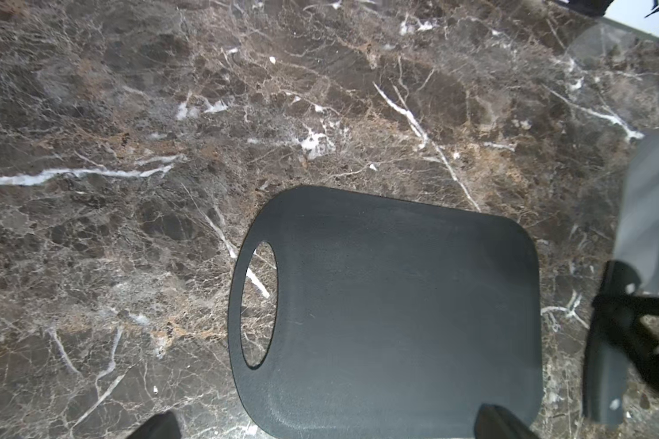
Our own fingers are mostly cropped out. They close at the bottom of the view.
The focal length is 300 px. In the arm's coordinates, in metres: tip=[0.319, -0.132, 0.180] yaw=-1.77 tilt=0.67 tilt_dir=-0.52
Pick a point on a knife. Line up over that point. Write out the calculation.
Knife: pixel (636, 268)
Going straight down, the gripper lands at: (272, 355)
Gap right in the picture ≈ 0.306 m
Gap up in the picture ≈ 0.069 m
Picture right, in the arm's axes = (cos(yaw), sin(yaw)) = (cos(-1.77), sin(-1.77)) = (-0.198, -0.980)
Picture up, in the arm's axes = (-sin(yaw), cos(yaw)) = (0.980, -0.198)
Move = gap right × picture right + gap up × picture up = 0.306 × (-0.198, -0.980) + 0.069 × (0.980, -0.198) = (0.007, -0.314) m
New position = tip + move = (0.319, -0.132) + (0.007, -0.314) = (0.326, -0.446) m
Distance to move = √(0.007² + (-0.314)²) = 0.314 m
Lined up to begin with (within 0.02 m)? 0.314 ≥ 0.02, so no
